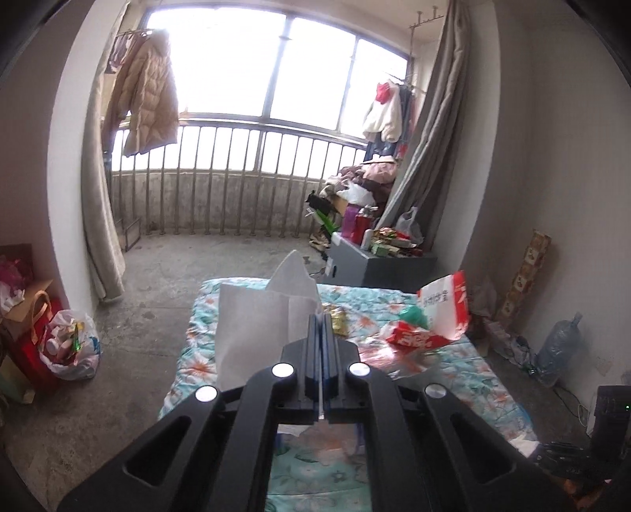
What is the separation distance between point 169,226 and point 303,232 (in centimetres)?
137.2

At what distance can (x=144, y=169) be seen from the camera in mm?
1667

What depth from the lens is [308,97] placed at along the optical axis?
201.5 cm

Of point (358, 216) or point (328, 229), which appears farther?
point (328, 229)

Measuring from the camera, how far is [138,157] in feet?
5.213

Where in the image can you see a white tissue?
(256, 327)

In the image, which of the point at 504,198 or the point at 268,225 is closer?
the point at 504,198

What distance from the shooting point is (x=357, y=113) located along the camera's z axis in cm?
222.1

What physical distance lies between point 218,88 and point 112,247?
5.521 ft

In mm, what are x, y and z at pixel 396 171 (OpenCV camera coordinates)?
(603, -701, 1639)

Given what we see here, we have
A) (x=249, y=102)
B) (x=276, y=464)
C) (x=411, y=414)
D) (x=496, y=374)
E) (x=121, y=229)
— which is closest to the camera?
(x=411, y=414)

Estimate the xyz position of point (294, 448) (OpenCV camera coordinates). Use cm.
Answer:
(-2.6, 22.6, 23.7)

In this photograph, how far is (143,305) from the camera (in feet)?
3.545

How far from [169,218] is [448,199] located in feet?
7.644

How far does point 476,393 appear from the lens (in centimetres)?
35.3

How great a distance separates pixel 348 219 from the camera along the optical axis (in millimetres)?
1317

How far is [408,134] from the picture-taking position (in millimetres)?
1742

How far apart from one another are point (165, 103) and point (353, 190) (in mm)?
1571
